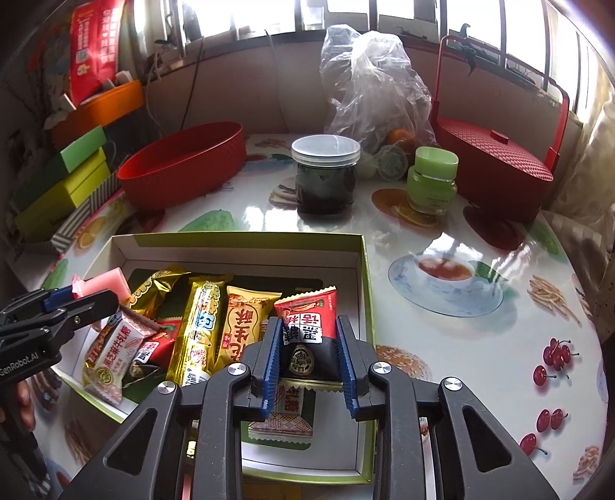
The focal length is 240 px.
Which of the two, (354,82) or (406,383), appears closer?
(406,383)

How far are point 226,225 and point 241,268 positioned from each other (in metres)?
0.069

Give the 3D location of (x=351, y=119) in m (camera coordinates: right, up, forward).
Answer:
(0.056, 0.175, 0.251)

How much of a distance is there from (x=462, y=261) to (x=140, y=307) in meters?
0.274

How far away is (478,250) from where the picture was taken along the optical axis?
7.53 inches

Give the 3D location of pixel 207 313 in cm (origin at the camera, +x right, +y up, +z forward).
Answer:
(-6.1, -3.2, 13.4)

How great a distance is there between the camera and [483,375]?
0.376 ft

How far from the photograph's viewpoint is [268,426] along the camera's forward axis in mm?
99

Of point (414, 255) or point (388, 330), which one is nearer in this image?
point (388, 330)

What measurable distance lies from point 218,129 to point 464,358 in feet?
1.558

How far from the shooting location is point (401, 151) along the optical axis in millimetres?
263

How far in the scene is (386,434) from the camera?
49 mm

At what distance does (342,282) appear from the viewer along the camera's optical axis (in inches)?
6.85

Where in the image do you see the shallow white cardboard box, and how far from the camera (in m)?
(363, 277), 0.146 m

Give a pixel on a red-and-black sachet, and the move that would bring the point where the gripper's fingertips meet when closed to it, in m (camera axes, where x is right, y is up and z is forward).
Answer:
(306, 323), offset (-0.001, 0.006, -0.014)

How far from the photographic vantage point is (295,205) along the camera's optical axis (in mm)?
248

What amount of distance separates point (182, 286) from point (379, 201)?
21.6 cm

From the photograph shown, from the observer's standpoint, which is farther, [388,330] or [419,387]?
[388,330]

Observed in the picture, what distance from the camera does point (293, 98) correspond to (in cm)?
38.7
